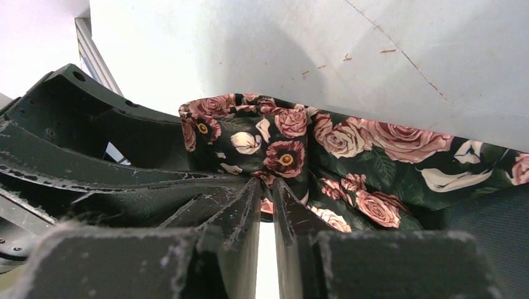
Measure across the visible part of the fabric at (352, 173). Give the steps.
True span ≈ 14.1 cm
Edge pixels: (184, 138), (470, 199)
Apparent span = √((470 − 184)² + (199 − 138)²) = 292 px
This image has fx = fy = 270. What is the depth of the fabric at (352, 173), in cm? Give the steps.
Distance = focal length × true span / apparent span = 270 × 14.1 / 292 = 13.0 cm
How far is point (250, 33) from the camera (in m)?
0.168
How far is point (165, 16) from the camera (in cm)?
23.8
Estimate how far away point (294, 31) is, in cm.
14.4
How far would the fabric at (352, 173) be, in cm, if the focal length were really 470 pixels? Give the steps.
Distance = focal length × true span / apparent span = 470 × 14.1 / 292 = 22.7 cm
